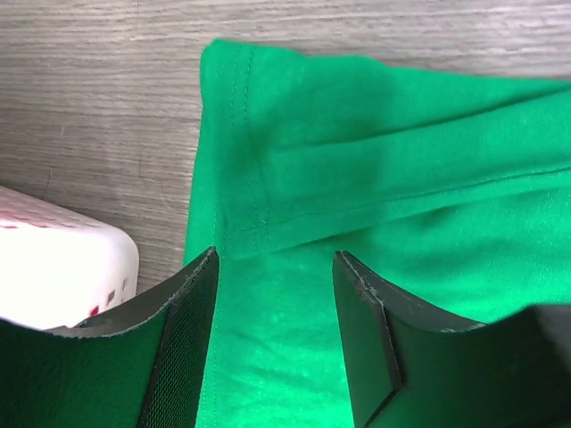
In this photo, of point <86, 177> and point <353, 234>, the more distant one is point <86, 177>.
The depth of point <110, 332> is 67 mm.
Relative to point <401, 312>, point <173, 86> is further back by 82 mm.
The vector from point <535, 89> to point <210, 389> has a length of 207 mm.
The range from the camera to point <535, 89> is 121 mm.
The vector from point <86, 177> to point <353, 234> has a length of 148 mm.
Point <210, 389> is at a depth of 197 mm.
